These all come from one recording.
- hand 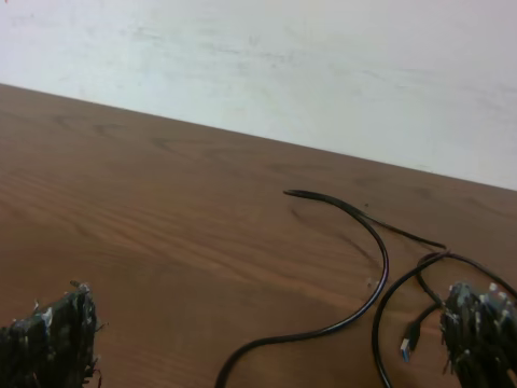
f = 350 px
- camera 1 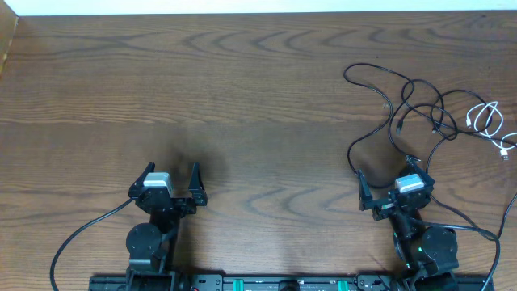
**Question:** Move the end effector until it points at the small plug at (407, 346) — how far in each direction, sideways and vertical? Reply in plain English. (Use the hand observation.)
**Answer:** Roughly 119 mm right and 162 mm down.

